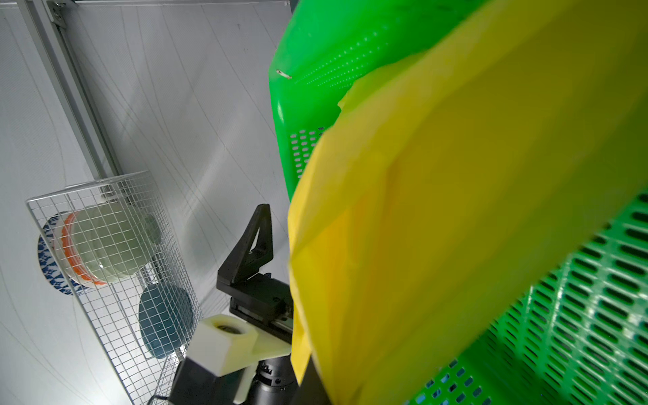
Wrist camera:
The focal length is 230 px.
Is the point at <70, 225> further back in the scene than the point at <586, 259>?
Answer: yep
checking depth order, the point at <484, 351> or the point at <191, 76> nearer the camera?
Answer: the point at <484, 351>
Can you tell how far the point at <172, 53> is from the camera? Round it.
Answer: 16 inches
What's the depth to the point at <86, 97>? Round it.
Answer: 14 inches
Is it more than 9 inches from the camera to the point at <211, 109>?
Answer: yep
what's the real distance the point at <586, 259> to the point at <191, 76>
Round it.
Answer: 21 inches
